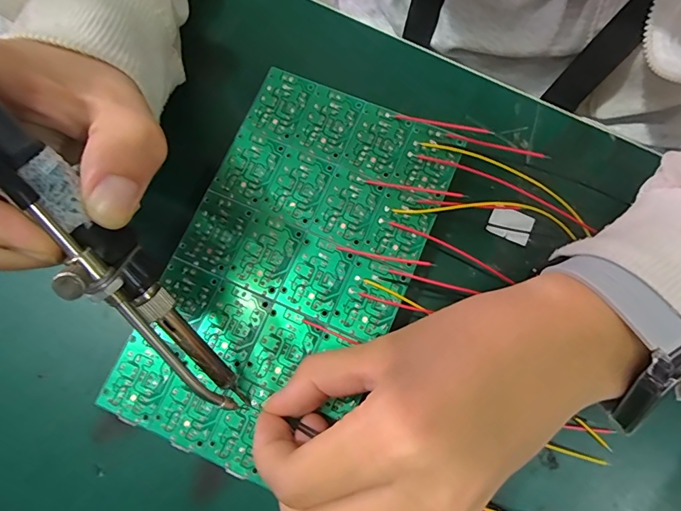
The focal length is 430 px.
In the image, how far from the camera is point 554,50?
0.941 feet

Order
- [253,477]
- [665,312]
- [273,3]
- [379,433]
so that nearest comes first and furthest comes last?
[379,433]
[665,312]
[253,477]
[273,3]

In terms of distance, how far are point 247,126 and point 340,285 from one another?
90 mm

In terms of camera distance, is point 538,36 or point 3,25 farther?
point 538,36

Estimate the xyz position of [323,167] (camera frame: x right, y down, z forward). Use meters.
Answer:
(-0.008, -0.041, 0.203)

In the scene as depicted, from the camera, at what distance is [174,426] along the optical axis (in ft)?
0.590

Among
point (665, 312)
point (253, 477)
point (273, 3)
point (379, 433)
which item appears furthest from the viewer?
point (273, 3)

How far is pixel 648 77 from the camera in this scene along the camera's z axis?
0.927 feet

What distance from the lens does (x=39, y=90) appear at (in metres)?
0.130

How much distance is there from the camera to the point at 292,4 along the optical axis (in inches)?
9.50

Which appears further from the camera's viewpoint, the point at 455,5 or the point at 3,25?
the point at 455,5

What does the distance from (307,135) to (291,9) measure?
88 mm

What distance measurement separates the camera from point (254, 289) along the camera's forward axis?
0.629ft

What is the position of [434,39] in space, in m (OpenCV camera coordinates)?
(0.070, -0.161, 0.320)

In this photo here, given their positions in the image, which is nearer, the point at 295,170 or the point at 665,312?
the point at 665,312

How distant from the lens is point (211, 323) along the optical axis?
18.8 centimetres

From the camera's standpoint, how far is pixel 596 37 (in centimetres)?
27.2

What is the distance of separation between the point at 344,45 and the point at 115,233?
0.168 meters

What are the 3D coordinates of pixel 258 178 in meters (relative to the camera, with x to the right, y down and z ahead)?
(-0.039, -0.036, 0.203)

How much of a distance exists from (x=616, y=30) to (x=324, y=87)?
19.2 cm

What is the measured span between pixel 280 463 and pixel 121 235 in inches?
3.42

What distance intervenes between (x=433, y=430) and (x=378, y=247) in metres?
0.091

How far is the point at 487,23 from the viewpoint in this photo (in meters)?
0.298
